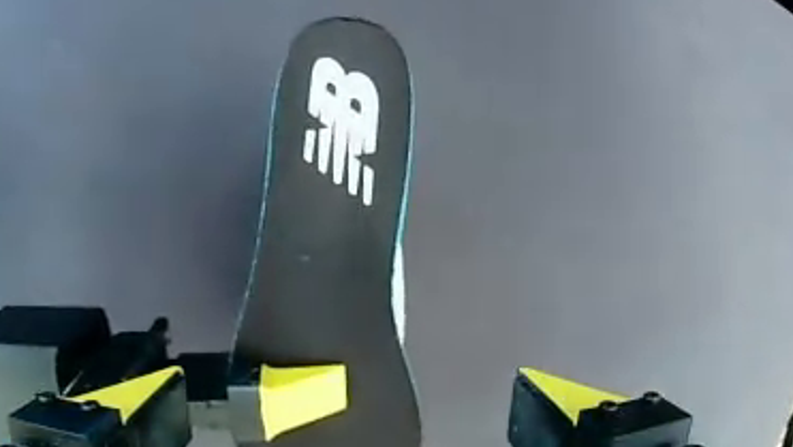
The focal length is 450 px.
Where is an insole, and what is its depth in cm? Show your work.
Location: (325, 300)
Edges: (247, 283), (392, 279)
Span in the image = √((392 - 247)² + (283 - 279)²) = 145 px
Actual span ≈ 6.0 cm
Distance = focal length × actual span / span in the image = 450 × 6.0 / 145 = 18.6 cm
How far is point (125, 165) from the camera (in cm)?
35.4
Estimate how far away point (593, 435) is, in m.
0.060
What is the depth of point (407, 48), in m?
0.356
